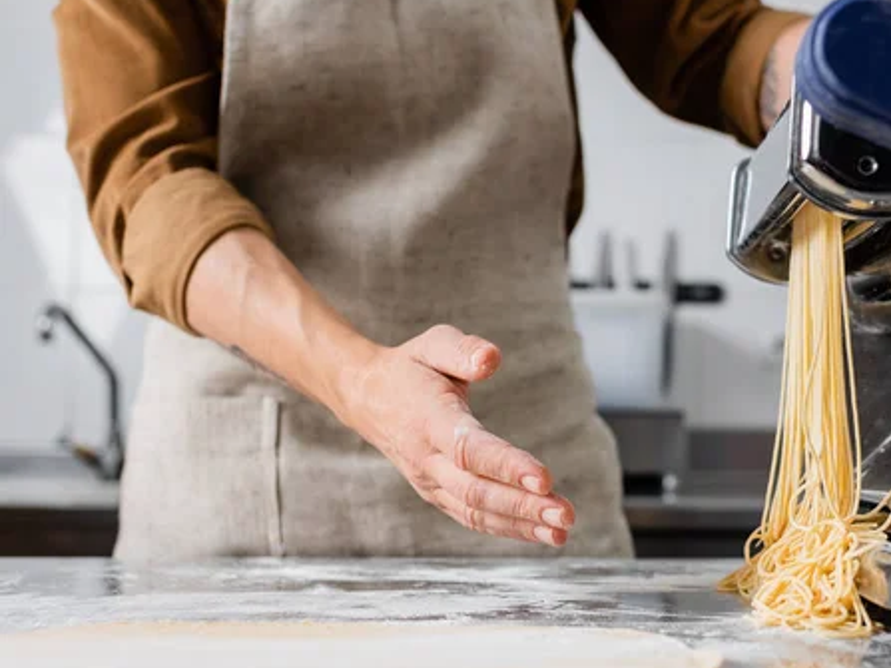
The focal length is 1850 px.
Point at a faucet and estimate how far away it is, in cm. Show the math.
Location: (114, 433)
Edges: (60, 306), (114, 479)
Size in the image = √((114 − 60)² + (479 − 306)²) = 181 px
Real size ≈ 22.8 cm
Distance = focal length × real size ÷ size in the image = 1850 × 22.8 ÷ 181 = 233.0 cm
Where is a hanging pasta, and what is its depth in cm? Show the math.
Location: (816, 461)
Edges: (812, 629), (820, 210)
Size in the image = √((820 − 812)² + (629 − 210)²) = 419 px
Real size ≈ 23.2 cm
Distance = focal length × real size ÷ size in the image = 1850 × 23.2 ÷ 419 = 102.4 cm
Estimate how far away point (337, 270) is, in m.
1.359
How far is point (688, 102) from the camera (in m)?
1.496
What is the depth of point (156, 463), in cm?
136.3
